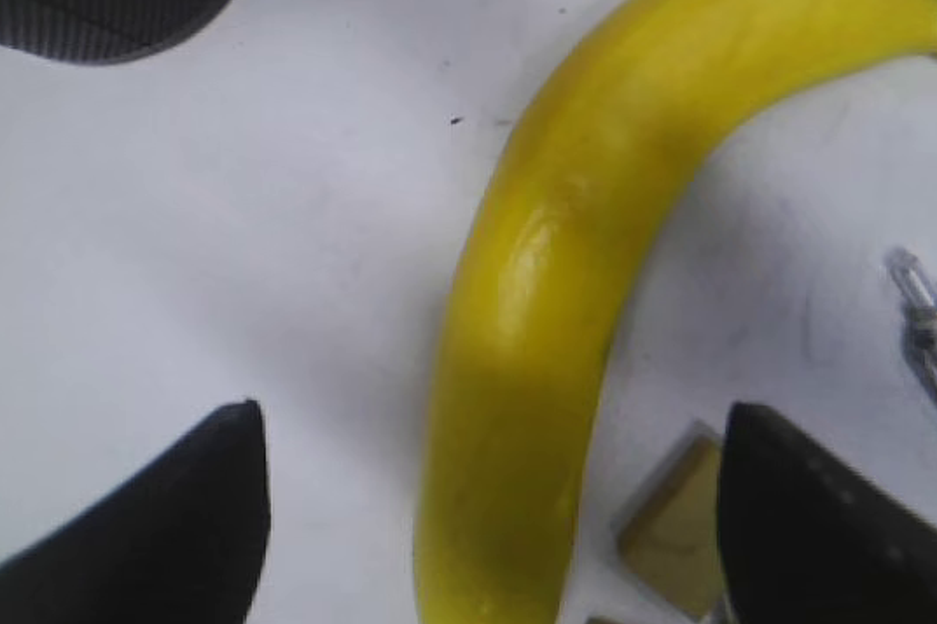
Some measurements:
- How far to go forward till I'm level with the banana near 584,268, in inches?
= 2.2
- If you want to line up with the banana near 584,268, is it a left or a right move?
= right
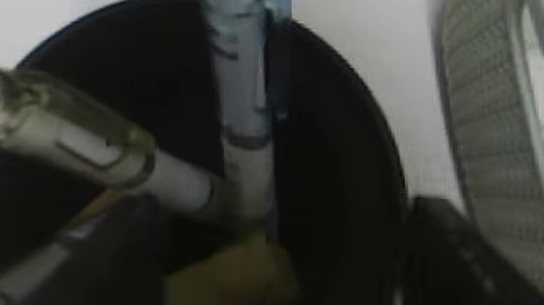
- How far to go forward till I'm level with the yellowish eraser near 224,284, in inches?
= 2.2
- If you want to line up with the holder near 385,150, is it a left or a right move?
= right
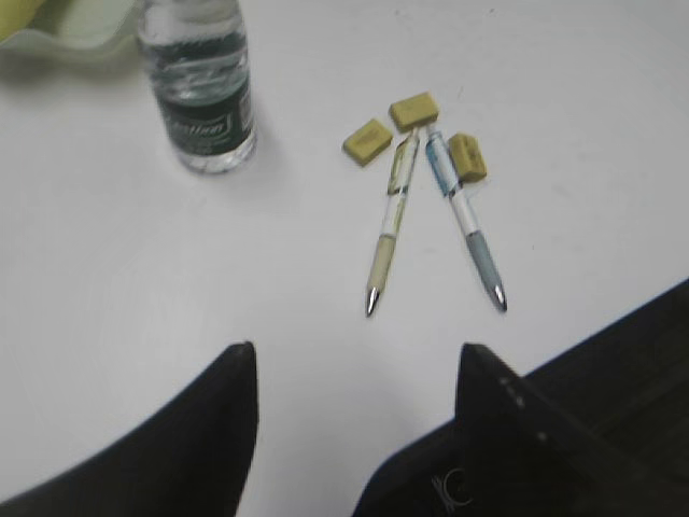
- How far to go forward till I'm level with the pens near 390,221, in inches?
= 9.6
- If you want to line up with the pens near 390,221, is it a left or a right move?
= right
